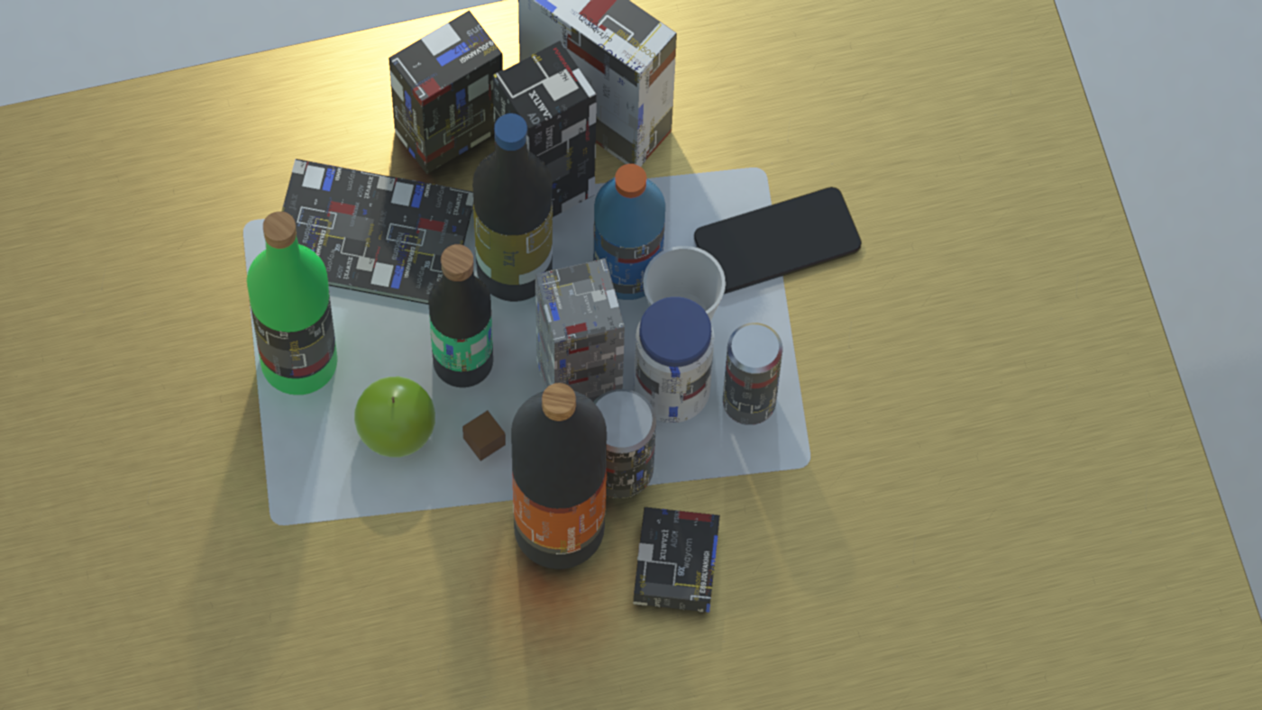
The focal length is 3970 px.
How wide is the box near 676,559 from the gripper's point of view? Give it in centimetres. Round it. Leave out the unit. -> 7
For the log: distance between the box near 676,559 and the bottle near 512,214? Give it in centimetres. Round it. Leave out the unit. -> 37
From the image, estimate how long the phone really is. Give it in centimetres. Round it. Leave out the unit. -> 14
